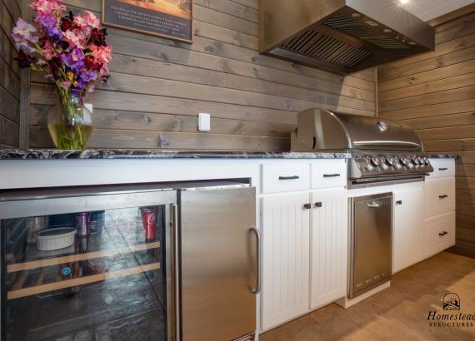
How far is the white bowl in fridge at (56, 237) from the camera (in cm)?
80.7
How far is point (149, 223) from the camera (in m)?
0.956
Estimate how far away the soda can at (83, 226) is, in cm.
84.8
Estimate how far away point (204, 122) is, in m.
1.781
